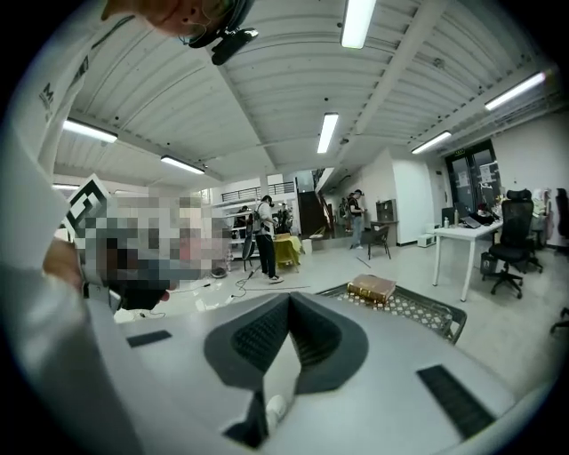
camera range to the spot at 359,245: 149.6 inches
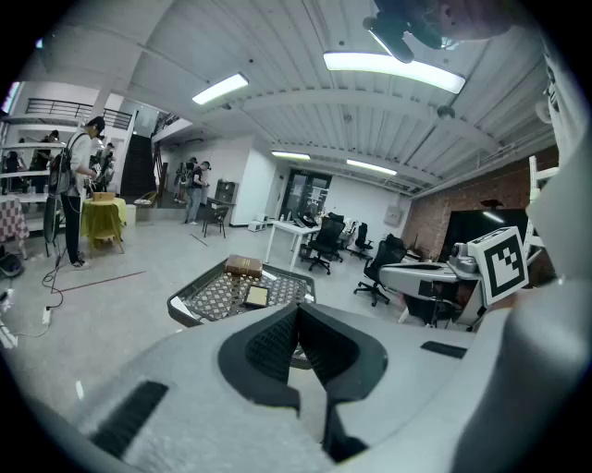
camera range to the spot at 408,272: 5.5 inches
